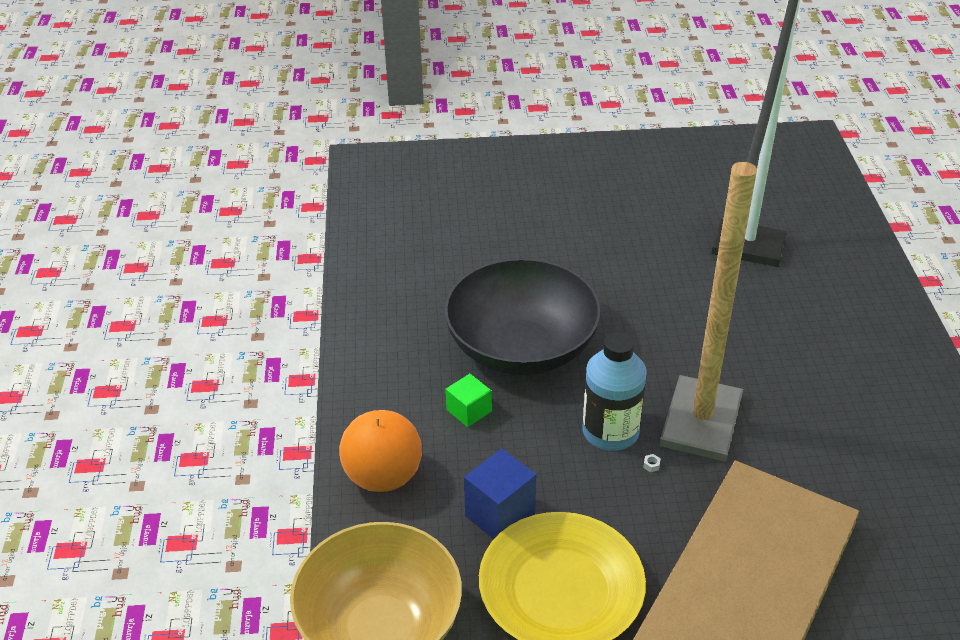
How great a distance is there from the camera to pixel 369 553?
110.0 cm

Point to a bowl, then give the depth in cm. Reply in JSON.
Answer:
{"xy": [522, 315], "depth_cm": 137.8}

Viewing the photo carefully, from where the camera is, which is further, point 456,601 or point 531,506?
point 531,506

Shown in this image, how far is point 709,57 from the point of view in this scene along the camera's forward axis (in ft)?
10.136

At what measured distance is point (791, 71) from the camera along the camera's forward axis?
3031 mm

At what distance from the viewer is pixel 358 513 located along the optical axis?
117.0 centimetres

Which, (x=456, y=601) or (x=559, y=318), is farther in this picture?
(x=559, y=318)

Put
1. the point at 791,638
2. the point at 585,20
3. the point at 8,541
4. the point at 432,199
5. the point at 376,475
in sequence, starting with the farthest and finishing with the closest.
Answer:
the point at 585,20
the point at 8,541
the point at 432,199
the point at 376,475
the point at 791,638

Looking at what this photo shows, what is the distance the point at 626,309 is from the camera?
4.565 ft

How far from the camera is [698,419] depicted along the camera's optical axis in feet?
4.062

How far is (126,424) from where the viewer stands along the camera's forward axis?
7.014 feet

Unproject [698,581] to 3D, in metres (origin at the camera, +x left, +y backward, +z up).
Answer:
(-0.202, -1.074, -0.242)

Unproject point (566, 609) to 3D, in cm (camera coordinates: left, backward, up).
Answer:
(-8.0, -107.9, -26.9)

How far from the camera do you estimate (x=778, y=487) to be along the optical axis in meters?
1.155

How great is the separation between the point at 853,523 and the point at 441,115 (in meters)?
1.965

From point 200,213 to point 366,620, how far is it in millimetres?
1704

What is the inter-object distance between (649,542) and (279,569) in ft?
3.031

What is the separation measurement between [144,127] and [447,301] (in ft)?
5.908
